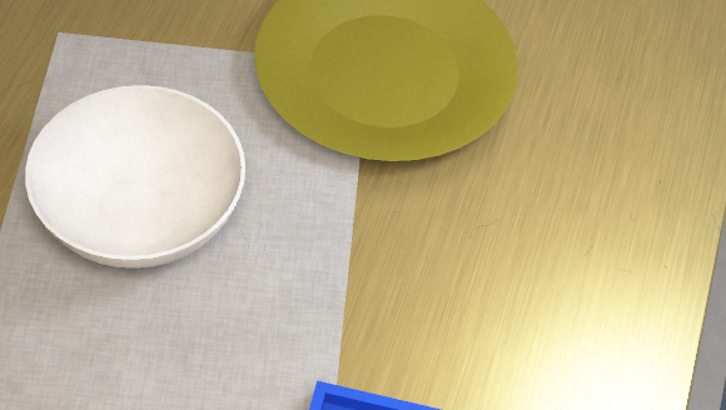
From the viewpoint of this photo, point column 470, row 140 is 1.07m away.
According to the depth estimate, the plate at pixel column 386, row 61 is 1.13m from the camera.
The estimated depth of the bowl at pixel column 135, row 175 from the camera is 1.04m.
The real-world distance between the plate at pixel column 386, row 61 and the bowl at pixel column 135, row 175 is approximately 0.23m.
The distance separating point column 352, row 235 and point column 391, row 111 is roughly 0.12m.
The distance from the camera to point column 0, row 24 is 1.13m.
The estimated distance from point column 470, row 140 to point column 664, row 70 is 0.20m.
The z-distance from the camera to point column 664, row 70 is 1.15m.
